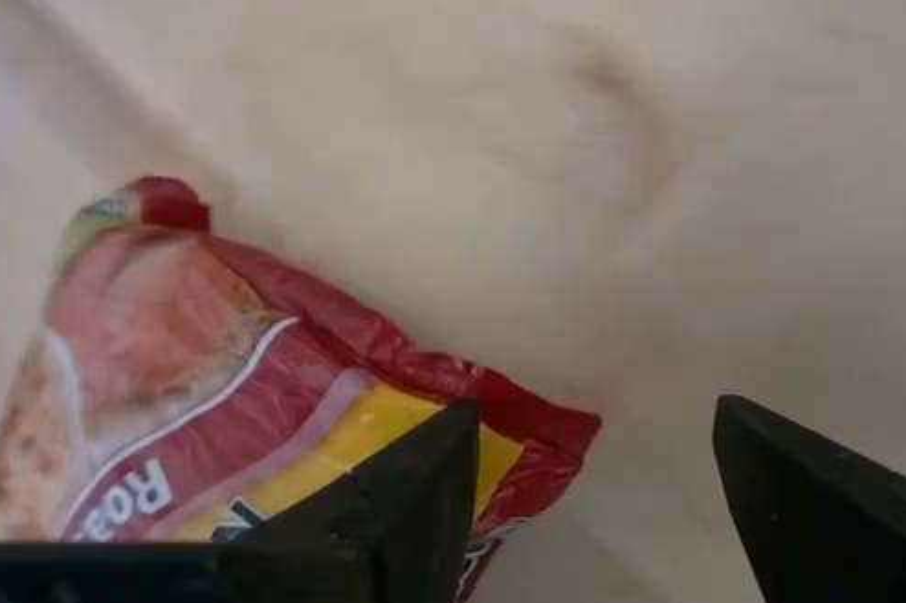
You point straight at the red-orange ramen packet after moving 7 cm to the left and 1 cm up.
